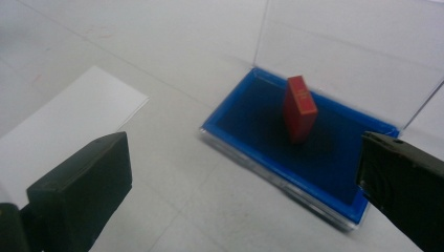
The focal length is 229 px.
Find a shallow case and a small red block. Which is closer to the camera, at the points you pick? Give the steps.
Shallow case: at (262, 152), depth ≈ 17.8 cm
Small red block: at (299, 107), depth ≈ 14.5 cm
Compare the depths: 14.5 < 17.8
Closer to the camera: small red block
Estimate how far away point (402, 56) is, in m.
0.23
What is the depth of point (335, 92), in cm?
21.7
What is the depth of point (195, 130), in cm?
21.5
